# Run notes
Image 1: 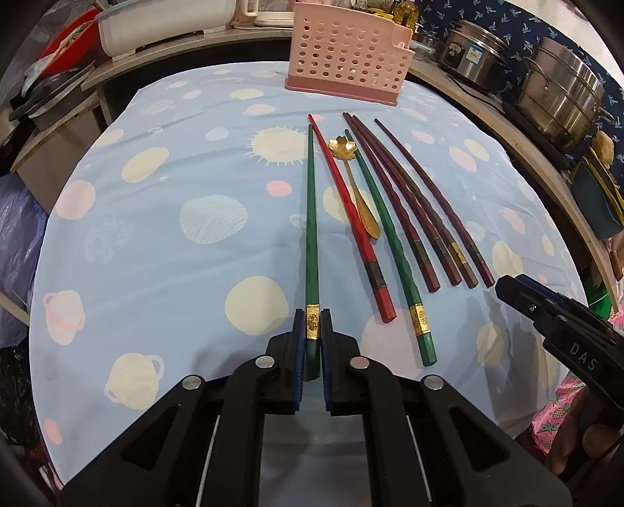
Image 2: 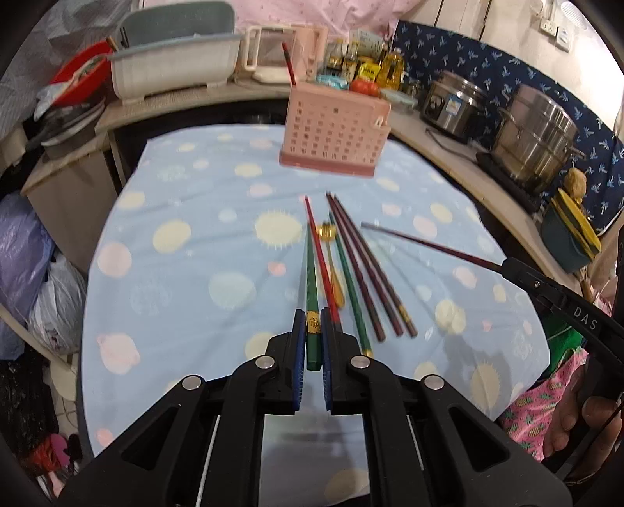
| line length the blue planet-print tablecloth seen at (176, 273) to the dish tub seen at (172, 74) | 0.610 meters. |
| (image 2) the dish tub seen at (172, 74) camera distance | 0.442 meters. |
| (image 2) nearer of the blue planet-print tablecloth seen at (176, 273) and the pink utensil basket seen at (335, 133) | The blue planet-print tablecloth. |
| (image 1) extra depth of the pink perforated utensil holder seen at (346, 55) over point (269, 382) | 0.186 meters. |
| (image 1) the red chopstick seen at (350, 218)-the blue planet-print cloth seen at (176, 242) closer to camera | The blue planet-print cloth. |
